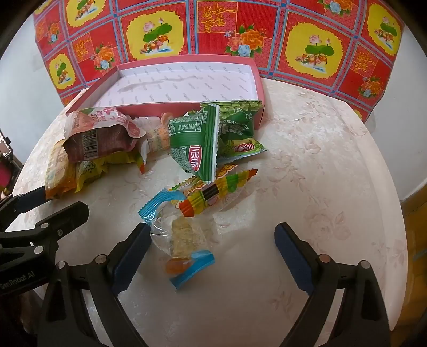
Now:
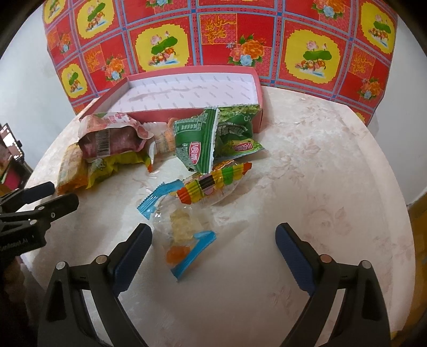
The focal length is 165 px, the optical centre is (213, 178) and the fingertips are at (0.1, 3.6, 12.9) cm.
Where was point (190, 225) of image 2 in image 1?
[191, 237]
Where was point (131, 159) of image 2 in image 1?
[122, 159]
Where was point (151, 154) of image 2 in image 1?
[143, 154]
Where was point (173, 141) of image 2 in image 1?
[168, 139]
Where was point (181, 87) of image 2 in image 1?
[174, 77]
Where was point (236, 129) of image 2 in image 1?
[237, 127]
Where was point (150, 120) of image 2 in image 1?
[142, 115]
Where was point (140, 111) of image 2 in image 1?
[130, 105]
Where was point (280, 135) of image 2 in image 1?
[280, 132]
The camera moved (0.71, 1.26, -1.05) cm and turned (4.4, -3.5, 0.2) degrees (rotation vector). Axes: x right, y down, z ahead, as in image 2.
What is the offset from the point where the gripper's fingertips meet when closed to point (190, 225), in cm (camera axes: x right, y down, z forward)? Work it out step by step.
Same point in image 1: (191, 237)
Lens distortion: small
With the camera's turn undone = (191, 237) rotated by (-4.4, 3.5, -0.2) degrees = (201, 251)
Disparity in y = 251 - 225 = 26 px
Pixels from centre = 251 - 178 = 73 px
Depth = (focal length * move down - pixels from centre * move ahead) / disparity = (165 * 1.26 - 73 * (-1.05)) / 26 = (207.9 - (-76.65)) / 26 = 284.55 / 26 = 10.9 cm
Right of the camera = (x - centre x) * depth / focal length = (190 - 213) * 10.9 / 165 = -1.5 cm
Down from the camera = (y - centre y) * depth / focal length = (225 - 178) * 10.9 / 165 = 3.1 cm
From the fingertips = (right, down, depth) - fingertips = (-1.5, 3.1, 10.9) - (0.1, 3.6, 12.9) = (-1.6, -0.5, -2.0) cm
Between the fingers? yes
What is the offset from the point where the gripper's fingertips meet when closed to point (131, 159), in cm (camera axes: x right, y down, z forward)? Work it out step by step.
Same point in image 1: (122, 159)
Lens distortion: large, but it has little effect on this depth
With the camera's turn undone = (122, 159) rotated by (-4.4, 3.5, -0.2) degrees = (135, 172)
Disparity in y = 172 - 159 = 13 px
Pixels from centre = 172 - 178 = -6 px
Depth = (focal length * move down - pixels from centre * move ahead) / disparity = (165 * 1.26 - (-6) * (-1.05)) / 13 = (207.9 - 6.3) / 13 = 201.6 / 13 = 15.5 cm
Right of the camera ≈ -8.6 cm
Down from the camera ≈ -2.0 cm
From the fingertips = (right, down, depth) - fingertips = (-8.6, -2.0, 15.5) - (0.1, 3.6, 12.9) = (-8.7, -5.6, 2.6) cm
Between the fingers? no
